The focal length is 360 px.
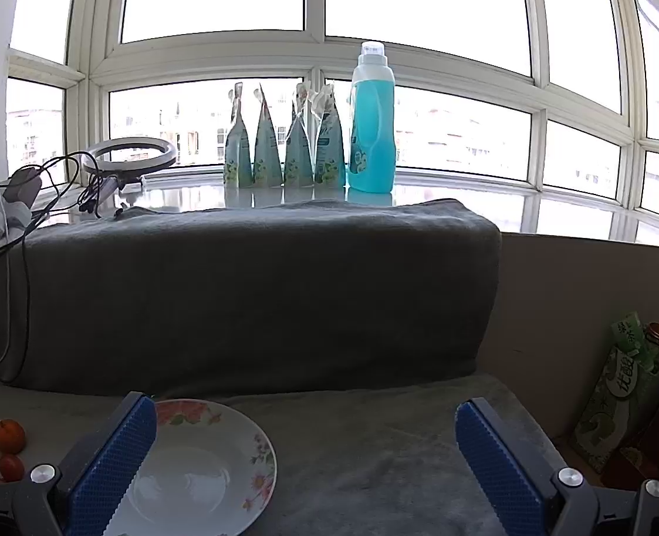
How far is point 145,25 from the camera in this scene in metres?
0.842

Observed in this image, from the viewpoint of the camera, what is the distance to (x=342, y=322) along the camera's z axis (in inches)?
15.87

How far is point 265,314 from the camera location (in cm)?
38.4

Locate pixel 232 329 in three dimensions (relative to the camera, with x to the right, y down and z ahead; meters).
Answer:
(-0.106, 0.066, 0.382)

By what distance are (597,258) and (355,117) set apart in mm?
508

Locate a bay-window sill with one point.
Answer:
[476, 201]

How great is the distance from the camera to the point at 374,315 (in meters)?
0.406

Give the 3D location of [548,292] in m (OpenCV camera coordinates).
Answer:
(0.326, 0.030, 0.465)

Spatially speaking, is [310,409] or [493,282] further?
[493,282]

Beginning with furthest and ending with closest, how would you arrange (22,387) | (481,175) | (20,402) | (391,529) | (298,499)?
(481,175), (22,387), (20,402), (298,499), (391,529)

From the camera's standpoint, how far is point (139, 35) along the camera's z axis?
2.791 ft

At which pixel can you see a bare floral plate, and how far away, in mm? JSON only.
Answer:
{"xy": [206, 477], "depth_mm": 269}

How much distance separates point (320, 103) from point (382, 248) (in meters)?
0.456

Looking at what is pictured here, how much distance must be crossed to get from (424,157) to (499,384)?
94.9 cm

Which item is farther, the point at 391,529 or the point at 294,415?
the point at 294,415

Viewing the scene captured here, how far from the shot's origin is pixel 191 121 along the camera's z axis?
100.4 cm

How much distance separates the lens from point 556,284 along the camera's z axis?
1.515 ft

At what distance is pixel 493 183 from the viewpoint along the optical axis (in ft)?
3.900

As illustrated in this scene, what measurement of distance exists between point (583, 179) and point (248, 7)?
1466 mm
